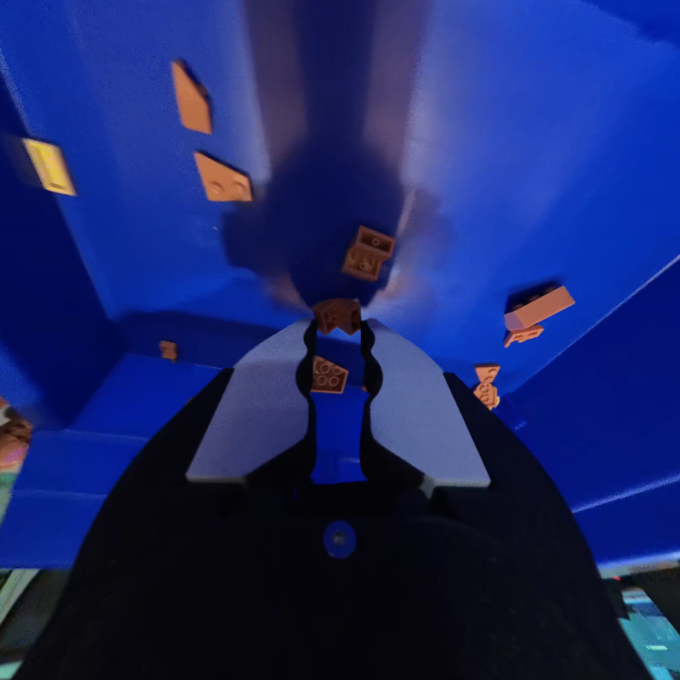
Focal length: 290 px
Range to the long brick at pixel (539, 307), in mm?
Somewhere near 143 millimetres.
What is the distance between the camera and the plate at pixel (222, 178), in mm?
The camera is 105 millimetres from the plate at pixel (222, 178).
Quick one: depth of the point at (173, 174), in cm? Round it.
11 centimetres from the camera.
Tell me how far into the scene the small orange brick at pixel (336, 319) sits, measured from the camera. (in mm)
The depth is 142 millimetres.
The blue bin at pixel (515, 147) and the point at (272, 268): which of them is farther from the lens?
The more distant is the point at (272, 268).
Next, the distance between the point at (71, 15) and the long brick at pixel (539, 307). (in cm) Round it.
The distance is about 20 centimetres.
